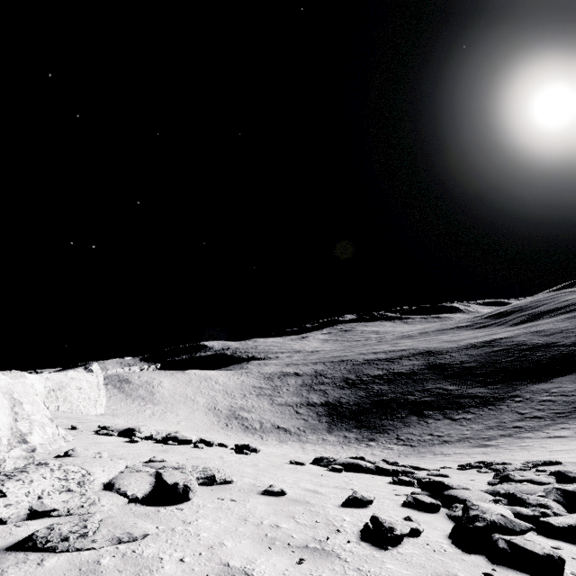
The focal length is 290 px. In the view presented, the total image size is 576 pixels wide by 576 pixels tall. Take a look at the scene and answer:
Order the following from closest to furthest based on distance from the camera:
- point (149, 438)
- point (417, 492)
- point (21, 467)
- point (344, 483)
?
point (21, 467), point (417, 492), point (344, 483), point (149, 438)

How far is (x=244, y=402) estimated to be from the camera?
66.0m

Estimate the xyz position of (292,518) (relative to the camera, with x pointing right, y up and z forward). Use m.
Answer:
(0.06, -3.38, 4.22)

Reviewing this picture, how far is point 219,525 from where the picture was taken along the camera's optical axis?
3711 millimetres

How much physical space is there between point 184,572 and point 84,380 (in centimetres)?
4958

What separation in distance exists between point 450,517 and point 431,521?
470mm

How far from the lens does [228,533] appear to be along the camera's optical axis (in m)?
3.48

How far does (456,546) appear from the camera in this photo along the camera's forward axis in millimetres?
3541

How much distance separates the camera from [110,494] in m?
4.14

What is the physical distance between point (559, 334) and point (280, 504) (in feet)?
296

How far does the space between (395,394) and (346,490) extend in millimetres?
61479

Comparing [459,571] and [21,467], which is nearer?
[459,571]

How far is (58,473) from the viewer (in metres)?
4.13

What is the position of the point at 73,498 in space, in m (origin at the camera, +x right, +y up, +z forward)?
(-2.82, -2.76, 3.78)

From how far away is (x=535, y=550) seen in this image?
3.11 m

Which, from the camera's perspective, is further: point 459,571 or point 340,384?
point 340,384

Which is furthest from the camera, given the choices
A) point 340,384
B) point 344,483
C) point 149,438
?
point 340,384

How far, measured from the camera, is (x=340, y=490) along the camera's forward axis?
666 centimetres

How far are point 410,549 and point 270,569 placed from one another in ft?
5.86

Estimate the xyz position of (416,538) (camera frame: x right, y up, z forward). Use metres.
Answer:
(1.66, -3.25, 3.74)

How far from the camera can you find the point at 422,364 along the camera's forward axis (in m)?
78.6

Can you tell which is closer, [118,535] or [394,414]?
[118,535]

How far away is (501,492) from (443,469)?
15.8 m
